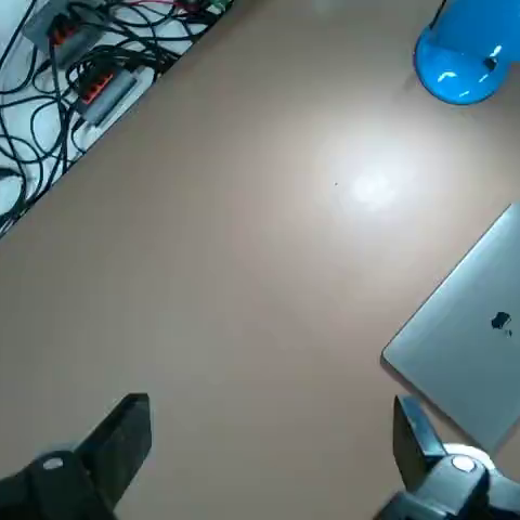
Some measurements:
tcp to the glossy blue cone-shaped lampshade at column 493, row 26 along the approach axis, how far
A) 191 millimeters B) 108 millimeters
A

Operator question: how far should I jog the arm left/right and up/down to center on the glossy blue cone-shaped lampshade at column 493, row 26?
A) 155 millimeters right, 211 millimeters up B) 155 millimeters left, 211 millimeters down C) 155 millimeters left, 211 millimeters up D) 155 millimeters right, 211 millimeters down
A

